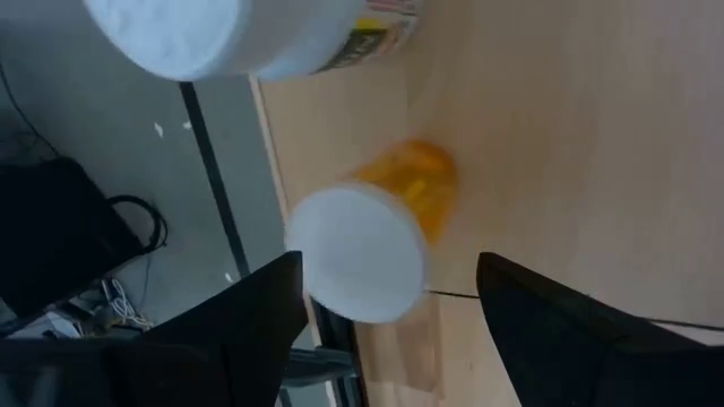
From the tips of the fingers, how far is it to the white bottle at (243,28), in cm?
7.5 centimetres
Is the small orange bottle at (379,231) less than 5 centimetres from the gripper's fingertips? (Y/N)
Y
